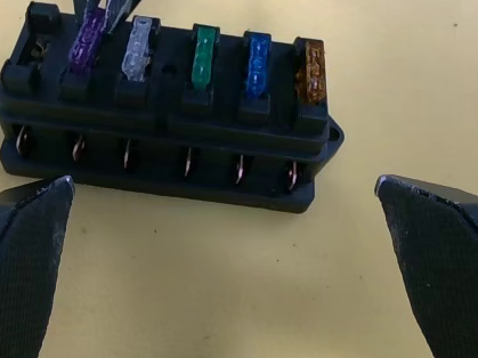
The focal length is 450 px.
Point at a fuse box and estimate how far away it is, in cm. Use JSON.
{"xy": [162, 116], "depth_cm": 12.3}
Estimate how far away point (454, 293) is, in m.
0.075
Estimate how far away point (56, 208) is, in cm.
9.3
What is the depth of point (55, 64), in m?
0.127
